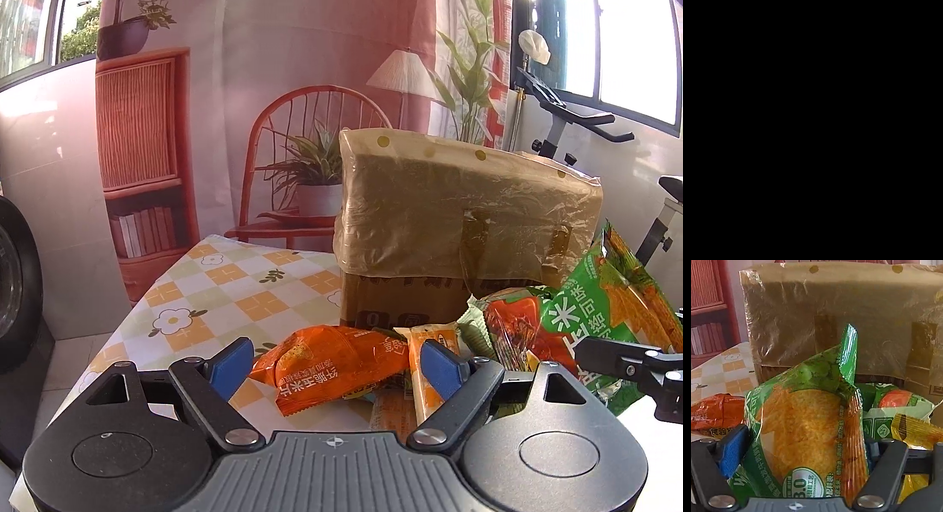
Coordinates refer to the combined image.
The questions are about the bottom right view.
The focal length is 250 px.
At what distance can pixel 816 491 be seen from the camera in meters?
0.096

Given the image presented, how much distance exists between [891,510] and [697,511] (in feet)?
0.161

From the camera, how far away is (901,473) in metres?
0.075

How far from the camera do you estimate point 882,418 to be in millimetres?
198

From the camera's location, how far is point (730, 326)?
0.791 m

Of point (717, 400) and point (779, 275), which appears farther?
point (717, 400)

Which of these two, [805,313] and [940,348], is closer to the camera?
[940,348]

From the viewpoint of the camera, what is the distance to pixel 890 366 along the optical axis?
0.279 m

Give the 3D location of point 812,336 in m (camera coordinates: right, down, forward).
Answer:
(-0.005, -0.059, 0.301)

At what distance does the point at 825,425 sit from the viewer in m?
0.109

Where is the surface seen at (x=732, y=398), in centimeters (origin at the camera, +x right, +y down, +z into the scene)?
(-11.0, 1.8, 31.8)

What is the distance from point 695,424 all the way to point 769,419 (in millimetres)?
224

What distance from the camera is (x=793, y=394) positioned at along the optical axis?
11.5 centimetres

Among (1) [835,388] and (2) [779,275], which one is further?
(2) [779,275]

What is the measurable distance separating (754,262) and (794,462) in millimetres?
755

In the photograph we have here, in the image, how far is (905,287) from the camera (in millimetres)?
229

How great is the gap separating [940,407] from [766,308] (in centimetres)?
25.1
